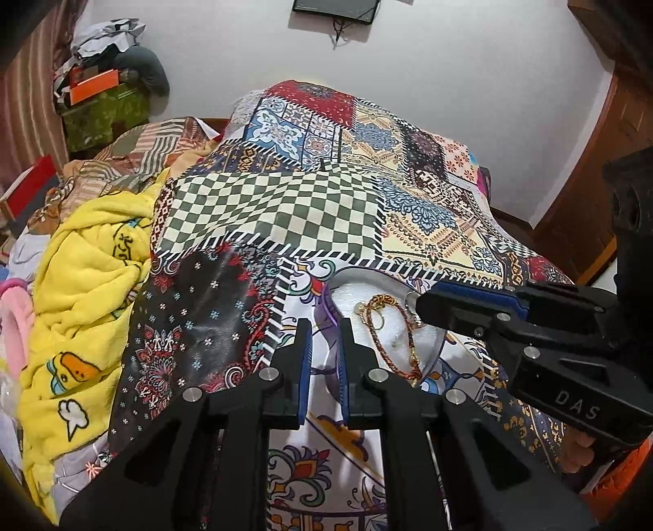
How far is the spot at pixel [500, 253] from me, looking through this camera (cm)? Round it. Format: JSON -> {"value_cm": 31}
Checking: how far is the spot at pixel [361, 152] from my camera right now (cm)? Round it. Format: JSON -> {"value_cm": 54}
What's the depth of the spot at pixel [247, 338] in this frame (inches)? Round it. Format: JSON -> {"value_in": 7}
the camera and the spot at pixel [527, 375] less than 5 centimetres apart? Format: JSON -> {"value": false}
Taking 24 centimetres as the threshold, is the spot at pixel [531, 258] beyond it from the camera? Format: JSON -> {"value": true}
